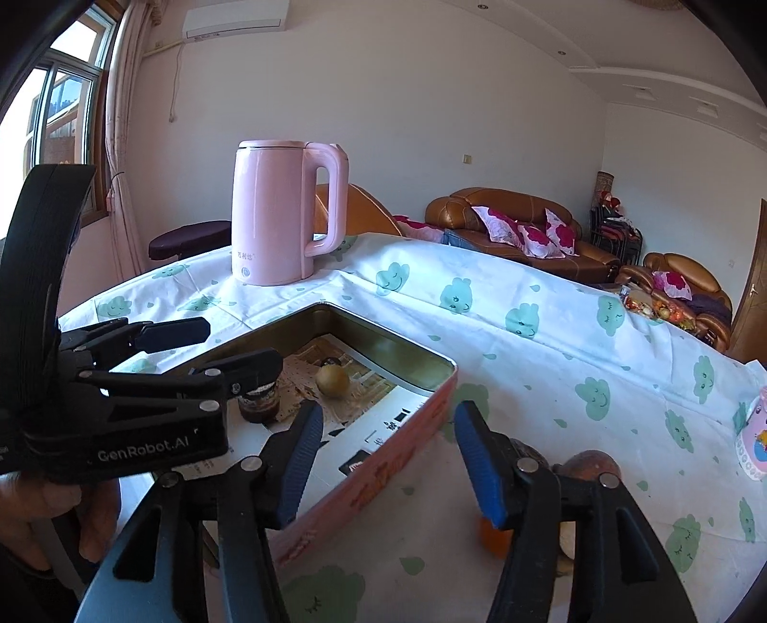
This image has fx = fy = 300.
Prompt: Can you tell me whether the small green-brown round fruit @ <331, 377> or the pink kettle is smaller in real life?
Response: The small green-brown round fruit

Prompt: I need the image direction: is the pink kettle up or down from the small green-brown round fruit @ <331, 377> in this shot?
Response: Up

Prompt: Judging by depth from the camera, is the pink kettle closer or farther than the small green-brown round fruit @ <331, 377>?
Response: Farther

